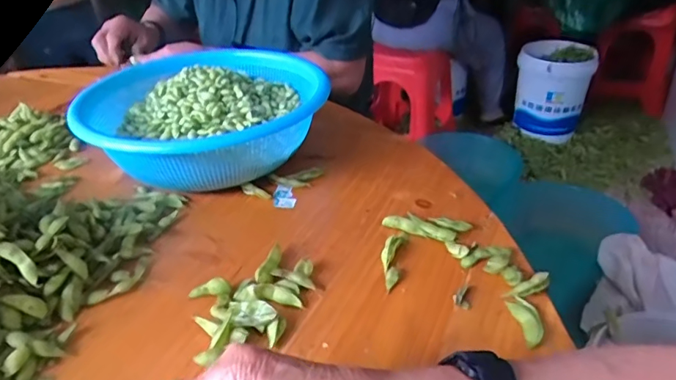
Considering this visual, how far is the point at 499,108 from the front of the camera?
2.412 m

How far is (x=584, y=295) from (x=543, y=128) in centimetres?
106.9

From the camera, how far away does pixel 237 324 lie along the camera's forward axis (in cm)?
37.9

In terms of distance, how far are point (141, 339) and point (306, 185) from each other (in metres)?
0.242

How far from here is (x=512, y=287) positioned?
0.410 meters

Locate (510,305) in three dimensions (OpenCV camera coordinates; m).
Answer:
(0.139, 0.093, 0.397)

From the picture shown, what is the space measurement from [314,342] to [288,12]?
0.580 metres

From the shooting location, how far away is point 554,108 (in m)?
2.190

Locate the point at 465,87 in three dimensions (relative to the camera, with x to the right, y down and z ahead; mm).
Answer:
(582, -465, 2250)

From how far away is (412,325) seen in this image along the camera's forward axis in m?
0.392

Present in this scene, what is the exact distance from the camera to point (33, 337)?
14.64 inches

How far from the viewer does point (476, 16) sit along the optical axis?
193.5 centimetres

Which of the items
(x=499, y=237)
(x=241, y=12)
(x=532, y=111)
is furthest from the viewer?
(x=532, y=111)

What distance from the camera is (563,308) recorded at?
1.413 meters

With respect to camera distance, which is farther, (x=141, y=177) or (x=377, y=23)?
(x=377, y=23)

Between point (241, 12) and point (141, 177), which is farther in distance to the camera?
point (241, 12)

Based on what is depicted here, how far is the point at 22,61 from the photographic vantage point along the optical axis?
230.6 cm

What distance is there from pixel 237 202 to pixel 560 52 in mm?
2188

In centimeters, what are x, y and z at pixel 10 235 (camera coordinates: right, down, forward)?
(-27.8, 3.9, 42.1)

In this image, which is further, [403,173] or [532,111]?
[532,111]

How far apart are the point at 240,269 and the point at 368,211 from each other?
5.82 inches

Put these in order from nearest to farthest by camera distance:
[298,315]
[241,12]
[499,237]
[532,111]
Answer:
[298,315] → [499,237] → [241,12] → [532,111]

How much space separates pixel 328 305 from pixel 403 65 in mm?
1661
